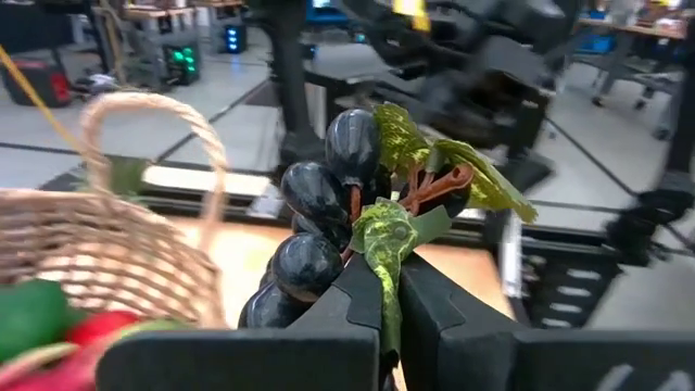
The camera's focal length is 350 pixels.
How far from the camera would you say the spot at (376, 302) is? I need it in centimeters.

6.8 centimeters

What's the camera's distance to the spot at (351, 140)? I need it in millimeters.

129 millimeters

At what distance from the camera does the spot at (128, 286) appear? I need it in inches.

16.1 inches

